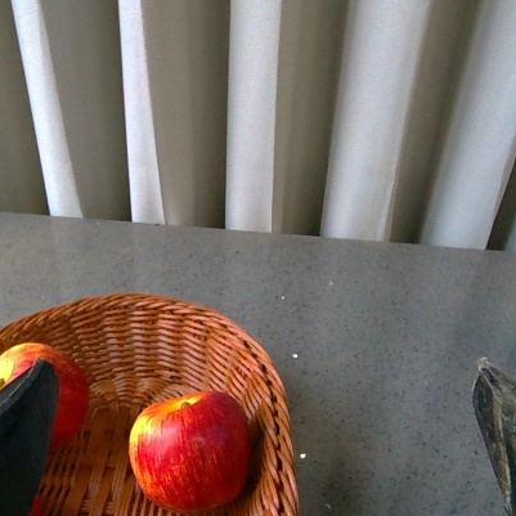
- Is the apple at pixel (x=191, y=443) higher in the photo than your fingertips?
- No.
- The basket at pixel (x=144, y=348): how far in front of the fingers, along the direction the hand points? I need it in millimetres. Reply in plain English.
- The approach-axis offset between the TCP and the basket at pixel (x=144, y=348) is 266 millimetres.
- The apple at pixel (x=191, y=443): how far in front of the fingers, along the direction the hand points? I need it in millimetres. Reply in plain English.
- The approach-axis offset between the TCP and the apple at pixel (x=191, y=443) is 120 millimetres.
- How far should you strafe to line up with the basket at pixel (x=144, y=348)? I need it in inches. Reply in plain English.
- I need to move sideways to line up with the basket at pixel (x=144, y=348), and the move is 2.6 inches left.
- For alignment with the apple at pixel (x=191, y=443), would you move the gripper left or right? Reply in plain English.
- Horizontally, the apple at pixel (x=191, y=443) is offset from the gripper to the left.
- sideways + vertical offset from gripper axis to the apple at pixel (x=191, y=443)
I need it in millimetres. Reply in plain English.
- Aligning the claw with the apple at pixel (x=191, y=443) in the gripper frame takes 21 millimetres left and 155 millimetres down.
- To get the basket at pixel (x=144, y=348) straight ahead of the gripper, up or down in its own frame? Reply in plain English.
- For pointing at the basket at pixel (x=144, y=348), the required vertical shift in gripper coordinates is down.
